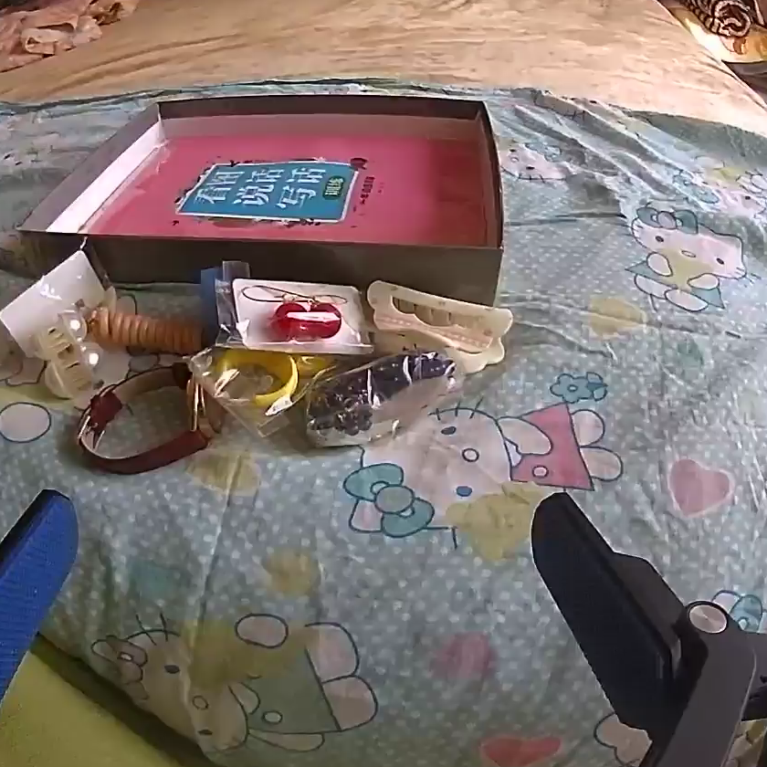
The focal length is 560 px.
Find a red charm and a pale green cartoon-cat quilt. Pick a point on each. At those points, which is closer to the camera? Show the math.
Red charm: pixel (305, 318), depth ≈ 25.5 cm
Pale green cartoon-cat quilt: pixel (630, 474), depth ≈ 21.3 cm
Compare the depths: 21.3 < 25.5
Closer: pale green cartoon-cat quilt
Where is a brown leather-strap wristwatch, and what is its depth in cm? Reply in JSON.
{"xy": [142, 425], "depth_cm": 26.9}
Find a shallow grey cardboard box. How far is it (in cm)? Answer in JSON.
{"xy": [311, 269], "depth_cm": 29.9}
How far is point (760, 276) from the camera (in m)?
0.295
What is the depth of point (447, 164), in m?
0.414
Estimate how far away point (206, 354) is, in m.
0.254
